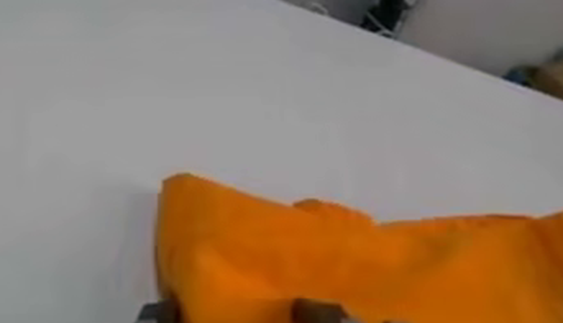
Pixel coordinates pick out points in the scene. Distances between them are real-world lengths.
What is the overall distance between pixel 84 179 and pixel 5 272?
0.069 m

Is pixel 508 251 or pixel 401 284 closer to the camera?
pixel 401 284

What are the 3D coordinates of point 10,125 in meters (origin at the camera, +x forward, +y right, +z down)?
(0.260, -0.137, -0.019)

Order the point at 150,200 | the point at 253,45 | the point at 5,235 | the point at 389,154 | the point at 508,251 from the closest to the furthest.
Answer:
the point at 5,235 → the point at 150,200 → the point at 508,251 → the point at 389,154 → the point at 253,45

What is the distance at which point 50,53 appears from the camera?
0.325 m

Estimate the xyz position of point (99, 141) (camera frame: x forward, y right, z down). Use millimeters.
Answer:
(283, -99, -11)

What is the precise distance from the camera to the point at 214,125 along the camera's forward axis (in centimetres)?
34.7

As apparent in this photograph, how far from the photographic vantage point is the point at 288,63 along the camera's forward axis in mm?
475

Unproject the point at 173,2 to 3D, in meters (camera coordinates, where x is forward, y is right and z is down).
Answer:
(0.464, -0.094, -0.136)

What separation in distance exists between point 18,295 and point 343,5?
1978mm

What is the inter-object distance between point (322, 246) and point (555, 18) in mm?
2365

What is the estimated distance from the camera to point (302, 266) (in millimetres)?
275

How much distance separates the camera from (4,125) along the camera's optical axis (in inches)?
10.15

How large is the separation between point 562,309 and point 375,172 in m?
0.141

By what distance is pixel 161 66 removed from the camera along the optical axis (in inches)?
14.70

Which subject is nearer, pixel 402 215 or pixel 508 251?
pixel 508 251

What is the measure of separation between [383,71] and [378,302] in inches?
12.96

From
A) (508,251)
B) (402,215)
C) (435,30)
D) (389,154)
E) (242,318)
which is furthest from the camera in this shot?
(435,30)

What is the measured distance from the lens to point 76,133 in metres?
0.279

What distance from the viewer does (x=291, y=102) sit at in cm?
42.0

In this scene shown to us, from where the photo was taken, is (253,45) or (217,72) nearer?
(217,72)

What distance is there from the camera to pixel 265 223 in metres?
0.275

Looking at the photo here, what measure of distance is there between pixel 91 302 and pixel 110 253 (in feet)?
0.093
